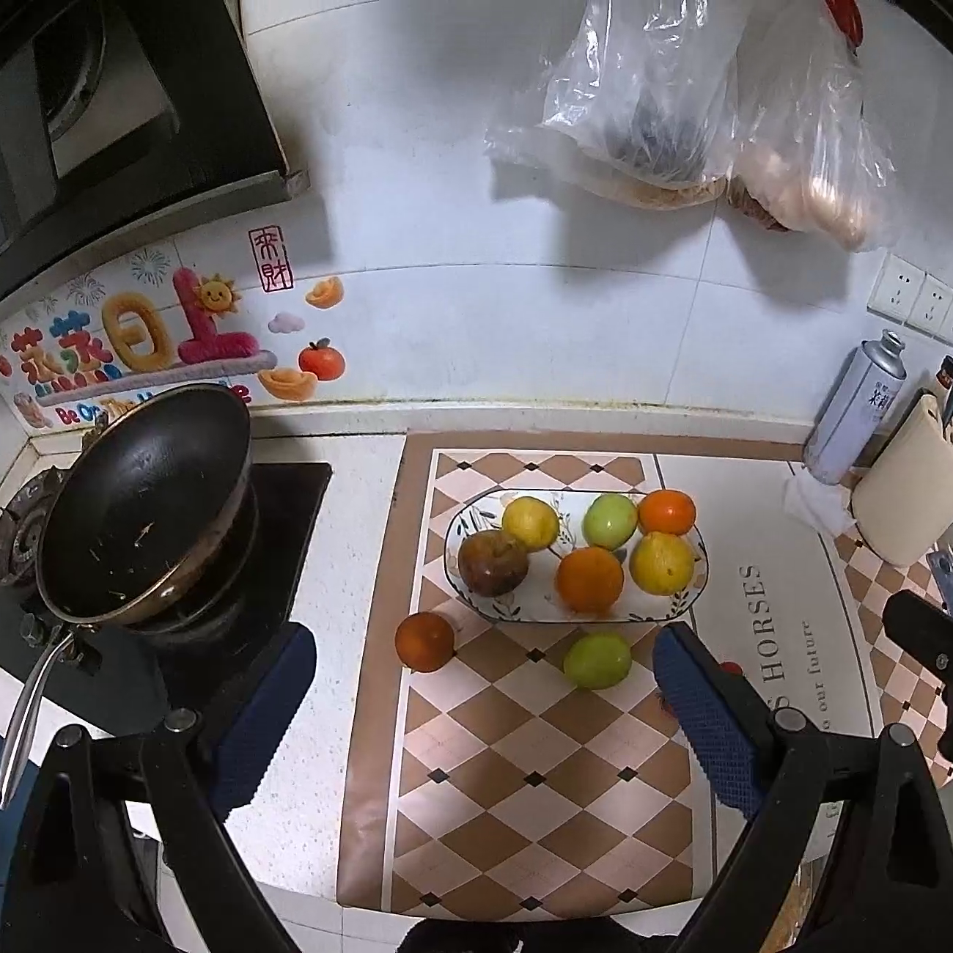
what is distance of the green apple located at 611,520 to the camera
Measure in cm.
43.5cm
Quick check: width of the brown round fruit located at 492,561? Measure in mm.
64mm
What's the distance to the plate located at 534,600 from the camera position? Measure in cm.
43.3cm
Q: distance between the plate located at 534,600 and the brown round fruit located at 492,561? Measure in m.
0.069m
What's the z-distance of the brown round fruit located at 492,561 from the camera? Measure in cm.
40.0cm
